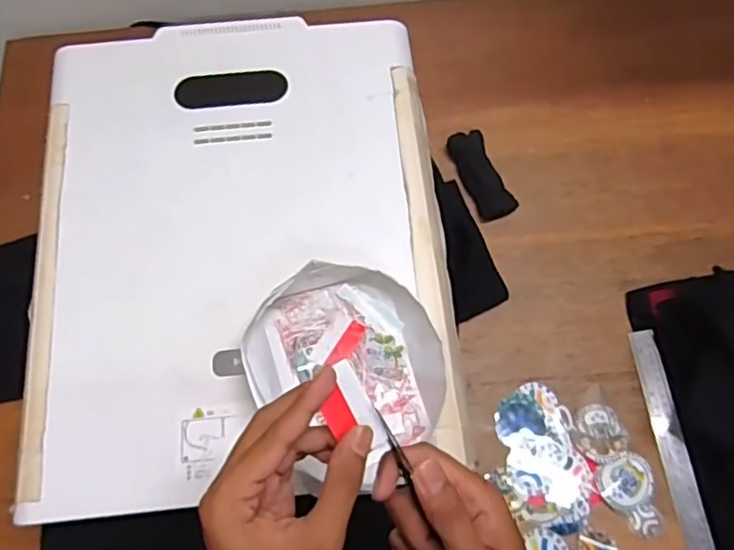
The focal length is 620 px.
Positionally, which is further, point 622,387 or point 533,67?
point 533,67

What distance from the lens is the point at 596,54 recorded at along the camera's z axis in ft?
2.972

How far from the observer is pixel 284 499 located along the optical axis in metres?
0.374

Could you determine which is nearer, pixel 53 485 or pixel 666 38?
pixel 53 485

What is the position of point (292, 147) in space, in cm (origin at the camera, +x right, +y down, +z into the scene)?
(-7.9, -13.5, 65.2)

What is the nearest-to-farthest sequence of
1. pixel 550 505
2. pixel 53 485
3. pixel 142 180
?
pixel 53 485, pixel 142 180, pixel 550 505

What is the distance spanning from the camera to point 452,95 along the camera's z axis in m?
0.878

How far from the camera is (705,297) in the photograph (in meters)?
0.633

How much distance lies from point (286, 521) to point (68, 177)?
0.459 metres

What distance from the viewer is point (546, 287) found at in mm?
780

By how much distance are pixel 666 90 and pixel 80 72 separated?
0.773 metres

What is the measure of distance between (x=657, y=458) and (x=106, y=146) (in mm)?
698

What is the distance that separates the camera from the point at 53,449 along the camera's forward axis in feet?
1.826

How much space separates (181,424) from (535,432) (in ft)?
1.305

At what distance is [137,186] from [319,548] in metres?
0.434

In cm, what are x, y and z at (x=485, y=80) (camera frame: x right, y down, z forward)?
(17.2, -28.2, 89.1)

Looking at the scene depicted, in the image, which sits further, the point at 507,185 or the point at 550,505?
the point at 507,185

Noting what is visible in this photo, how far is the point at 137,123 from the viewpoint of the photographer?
658mm

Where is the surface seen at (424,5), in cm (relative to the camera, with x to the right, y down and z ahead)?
(8.8, -41.0, 92.8)

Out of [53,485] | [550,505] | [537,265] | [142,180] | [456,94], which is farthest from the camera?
[456,94]

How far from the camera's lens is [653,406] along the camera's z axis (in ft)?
2.412

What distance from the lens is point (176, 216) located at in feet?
2.044

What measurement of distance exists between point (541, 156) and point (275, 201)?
0.399 meters
